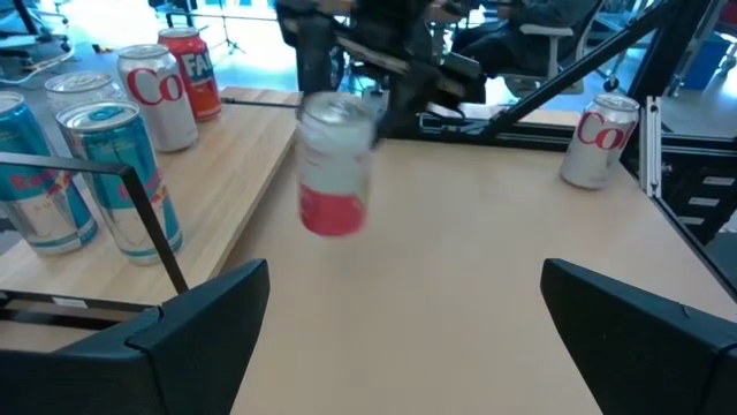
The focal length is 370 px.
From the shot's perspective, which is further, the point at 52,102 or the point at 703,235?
the point at 703,235

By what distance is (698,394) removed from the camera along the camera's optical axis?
0.062 m

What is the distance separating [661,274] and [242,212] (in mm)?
469

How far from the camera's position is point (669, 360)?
66 mm

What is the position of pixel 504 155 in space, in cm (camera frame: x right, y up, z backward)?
(21.9, 9.2, -61.4)

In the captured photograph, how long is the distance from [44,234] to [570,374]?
48.0cm

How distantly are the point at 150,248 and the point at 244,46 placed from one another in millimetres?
3751

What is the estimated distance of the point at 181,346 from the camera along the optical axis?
0.067 metres

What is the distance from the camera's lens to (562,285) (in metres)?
0.097

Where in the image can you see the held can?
(335, 167)

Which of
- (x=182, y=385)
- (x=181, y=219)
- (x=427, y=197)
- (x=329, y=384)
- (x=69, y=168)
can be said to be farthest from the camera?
(x=427, y=197)

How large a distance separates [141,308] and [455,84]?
1.071 ft

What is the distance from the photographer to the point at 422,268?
0.415 metres

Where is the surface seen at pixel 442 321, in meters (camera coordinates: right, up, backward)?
(0.069, -0.107, -0.361)

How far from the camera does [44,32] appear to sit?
369.0 cm

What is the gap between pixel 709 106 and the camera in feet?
9.157

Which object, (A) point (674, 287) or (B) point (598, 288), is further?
(A) point (674, 287)

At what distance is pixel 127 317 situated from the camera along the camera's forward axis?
0.325m
